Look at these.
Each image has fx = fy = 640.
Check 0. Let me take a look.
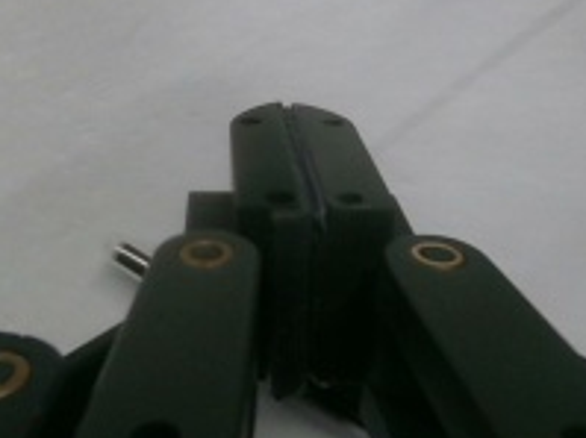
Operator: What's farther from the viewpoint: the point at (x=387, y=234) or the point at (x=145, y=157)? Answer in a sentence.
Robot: Between the point at (x=387, y=234) and the point at (x=145, y=157), the greater distance from the camera belongs to the point at (x=145, y=157).
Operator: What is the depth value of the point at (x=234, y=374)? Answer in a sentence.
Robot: In this image, the depth of the point at (x=234, y=374) is roughly 2.4 inches.
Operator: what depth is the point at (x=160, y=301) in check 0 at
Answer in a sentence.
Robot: Seen from the camera, the point at (x=160, y=301) in check 0 lies at a depth of 2.8 inches.
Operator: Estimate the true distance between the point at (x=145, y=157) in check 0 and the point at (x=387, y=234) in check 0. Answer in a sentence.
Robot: The point at (x=145, y=157) in check 0 and the point at (x=387, y=234) in check 0 are 2.2 inches apart.
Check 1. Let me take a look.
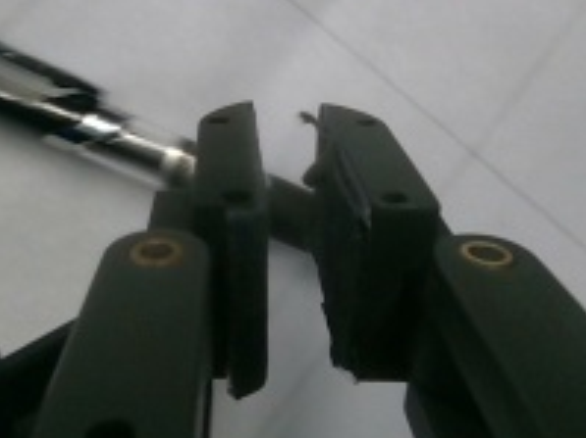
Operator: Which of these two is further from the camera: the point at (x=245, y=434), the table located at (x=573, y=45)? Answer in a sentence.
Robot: Between the point at (x=245, y=434) and the table located at (x=573, y=45), the more distant from the lens is the table located at (x=573, y=45).
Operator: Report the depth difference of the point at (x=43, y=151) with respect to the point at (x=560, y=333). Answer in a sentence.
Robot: The camera's distance to the point at (x=43, y=151) is greater than its distance to the point at (x=560, y=333) by 2.2 inches.
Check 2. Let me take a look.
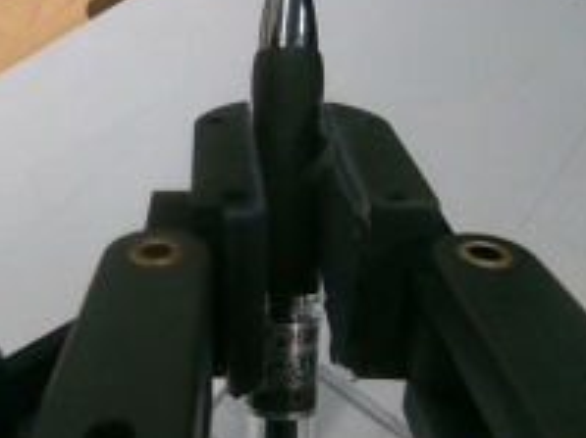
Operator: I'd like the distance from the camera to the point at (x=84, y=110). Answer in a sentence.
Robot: From the lens, the point at (x=84, y=110) is about 14.6 inches away.
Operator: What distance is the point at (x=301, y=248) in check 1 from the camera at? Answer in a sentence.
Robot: Along the camera's viewing axis, the point at (x=301, y=248) in check 1 is 5.0 inches out.
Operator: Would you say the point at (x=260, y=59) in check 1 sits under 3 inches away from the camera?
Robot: No
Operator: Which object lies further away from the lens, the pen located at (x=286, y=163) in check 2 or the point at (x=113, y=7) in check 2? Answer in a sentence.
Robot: Between the pen located at (x=286, y=163) in check 2 and the point at (x=113, y=7) in check 2, the one lying at greater depth is the point at (x=113, y=7) in check 2.
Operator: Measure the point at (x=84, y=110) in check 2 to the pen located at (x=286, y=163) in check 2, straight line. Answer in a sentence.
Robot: Measured point to point, the point at (x=84, y=110) in check 2 and the pen located at (x=286, y=163) in check 2 are 12.0 inches apart.
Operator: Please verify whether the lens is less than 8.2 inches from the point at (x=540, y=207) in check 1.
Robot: Yes
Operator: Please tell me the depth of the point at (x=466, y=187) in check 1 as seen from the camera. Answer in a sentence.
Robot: The estimated depth of the point at (x=466, y=187) in check 1 from the camera is 5.6 inches.
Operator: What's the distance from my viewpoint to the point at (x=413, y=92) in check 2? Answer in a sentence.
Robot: In camera coordinates, the point at (x=413, y=92) in check 2 has a depth of 16.4 inches.
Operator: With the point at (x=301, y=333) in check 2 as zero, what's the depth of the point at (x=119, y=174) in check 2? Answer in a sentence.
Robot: The extra depth of the point at (x=119, y=174) in check 2 over the point at (x=301, y=333) in check 2 is 9.6 inches.
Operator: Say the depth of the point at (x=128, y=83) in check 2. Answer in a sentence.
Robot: The point at (x=128, y=83) in check 2 has a depth from the camera of 15.3 inches.
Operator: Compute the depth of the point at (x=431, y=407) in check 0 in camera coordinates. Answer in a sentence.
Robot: Measured from the camera, the point at (x=431, y=407) in check 0 is 3.0 inches away.
